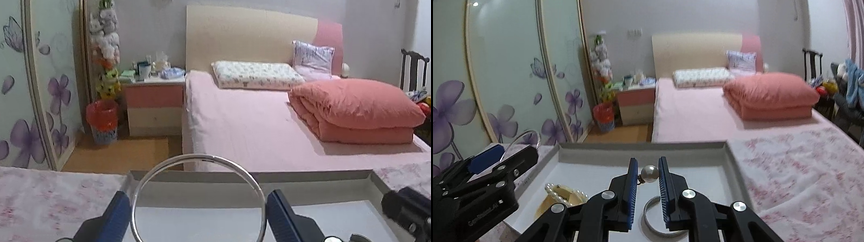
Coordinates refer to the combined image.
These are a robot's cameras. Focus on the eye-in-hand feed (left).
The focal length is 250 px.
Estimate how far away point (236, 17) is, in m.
1.899
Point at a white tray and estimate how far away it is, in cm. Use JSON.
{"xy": [322, 179], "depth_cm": 29.0}
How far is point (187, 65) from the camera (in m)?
2.033
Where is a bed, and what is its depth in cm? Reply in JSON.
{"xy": [261, 128], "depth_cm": 119.0}
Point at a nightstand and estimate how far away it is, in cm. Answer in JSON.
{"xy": [154, 104], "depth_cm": 186.4}
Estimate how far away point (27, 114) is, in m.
1.174
